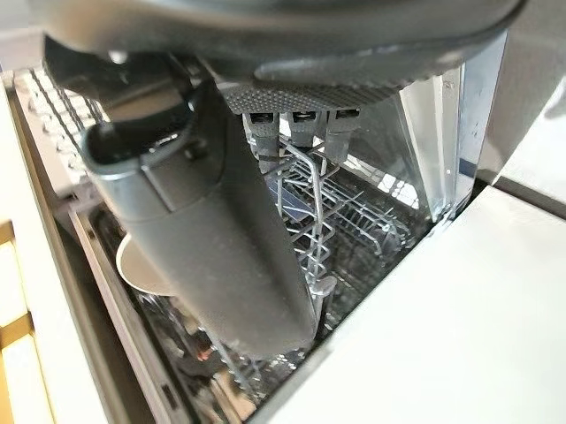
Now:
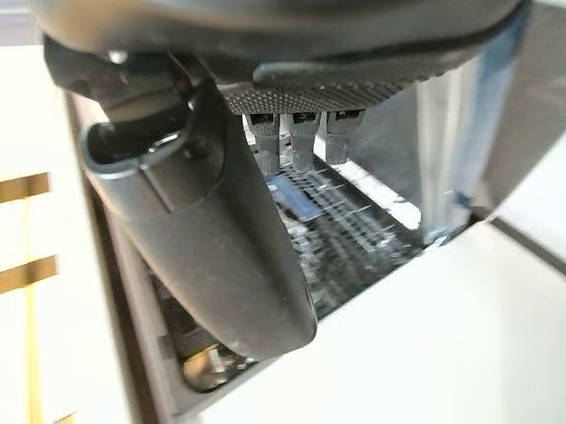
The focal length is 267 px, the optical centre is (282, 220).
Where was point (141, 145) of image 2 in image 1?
on the gripper
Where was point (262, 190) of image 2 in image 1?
on the gripper
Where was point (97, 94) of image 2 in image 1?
on the gripper
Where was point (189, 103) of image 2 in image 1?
on the gripper
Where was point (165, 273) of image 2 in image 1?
on the gripper
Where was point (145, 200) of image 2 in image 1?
on the gripper
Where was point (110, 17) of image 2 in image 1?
on the gripper
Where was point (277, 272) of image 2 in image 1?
on the gripper
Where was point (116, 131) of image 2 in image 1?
on the gripper
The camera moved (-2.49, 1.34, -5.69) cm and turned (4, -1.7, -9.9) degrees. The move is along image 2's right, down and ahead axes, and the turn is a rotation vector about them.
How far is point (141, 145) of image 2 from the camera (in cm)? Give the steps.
Match in image 1: it moves with the camera, so can't triangulate
Depth ≈ 5.3 cm
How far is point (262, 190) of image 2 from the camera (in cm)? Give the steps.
Match in image 1: it moves with the camera, so can't triangulate
Depth ≈ 7.0 cm
